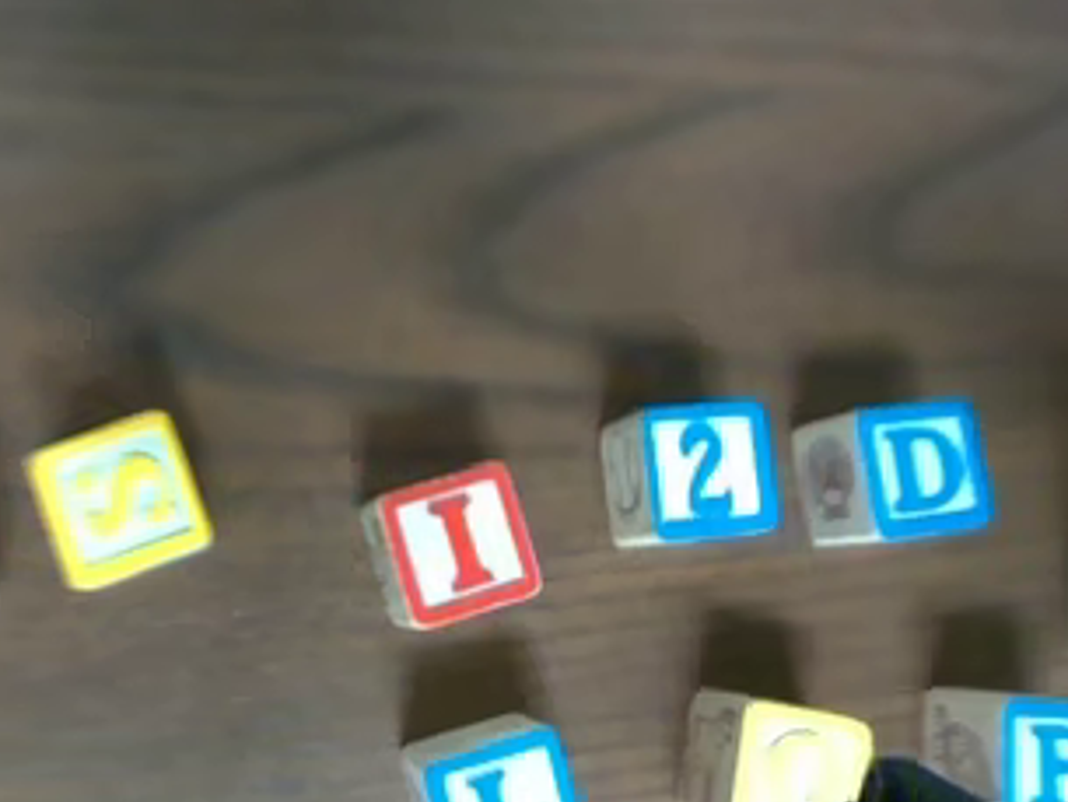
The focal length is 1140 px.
Suppose a light puff of air blows the yellow cube at pixel (113, 478) slightly toward the camera's right. Do the yellow cube at pixel (113, 478) and the yellow block at pixel (803, 744) end up further apart or closer together?
closer together
If the yellow cube at pixel (113, 478) were nudged slightly to the right from the camera's view, would the yellow cube at pixel (113, 478) and the yellow block at pixel (803, 744) end up further apart or closer together?
closer together
